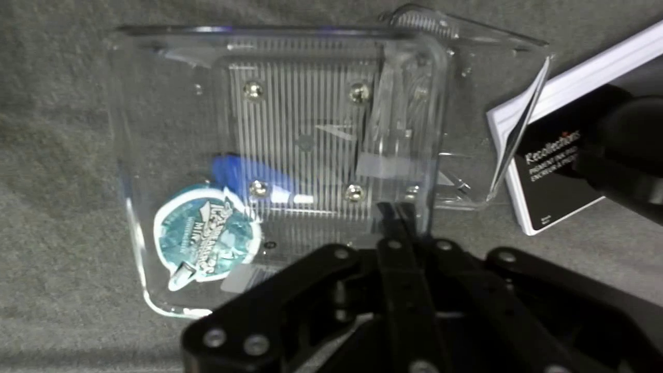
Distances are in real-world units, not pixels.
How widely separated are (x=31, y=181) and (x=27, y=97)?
0.055 m

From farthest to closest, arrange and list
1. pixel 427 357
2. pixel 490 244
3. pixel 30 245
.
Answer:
pixel 490 244, pixel 30 245, pixel 427 357

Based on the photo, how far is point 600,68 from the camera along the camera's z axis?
28.5cm

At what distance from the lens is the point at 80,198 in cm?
25.9

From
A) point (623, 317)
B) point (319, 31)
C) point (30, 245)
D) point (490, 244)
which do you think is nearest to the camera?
point (623, 317)

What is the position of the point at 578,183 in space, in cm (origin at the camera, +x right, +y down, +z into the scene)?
(21.0, -0.4, 32.3)

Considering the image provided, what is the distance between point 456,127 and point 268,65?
0.169 m

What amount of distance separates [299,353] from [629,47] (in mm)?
329

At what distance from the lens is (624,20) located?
0.282 m

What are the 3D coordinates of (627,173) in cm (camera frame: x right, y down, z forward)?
(18.2, -0.9, 23.3)

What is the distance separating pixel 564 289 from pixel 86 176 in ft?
0.902

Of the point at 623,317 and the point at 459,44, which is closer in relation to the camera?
the point at 623,317

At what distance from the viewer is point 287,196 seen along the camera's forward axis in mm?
214

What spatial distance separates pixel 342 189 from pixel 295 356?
0.385 ft

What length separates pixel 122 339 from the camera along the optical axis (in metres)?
0.313

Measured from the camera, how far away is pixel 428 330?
3.14 inches

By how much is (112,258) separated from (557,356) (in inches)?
11.58

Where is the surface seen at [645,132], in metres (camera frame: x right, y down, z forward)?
(0.210, -0.038, 0.254)

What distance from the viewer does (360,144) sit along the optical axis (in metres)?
0.197

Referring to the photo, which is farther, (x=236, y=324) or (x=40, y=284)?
(x=40, y=284)

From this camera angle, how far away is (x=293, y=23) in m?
0.244

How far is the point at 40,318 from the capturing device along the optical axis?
11.46 inches

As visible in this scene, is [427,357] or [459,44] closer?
[427,357]
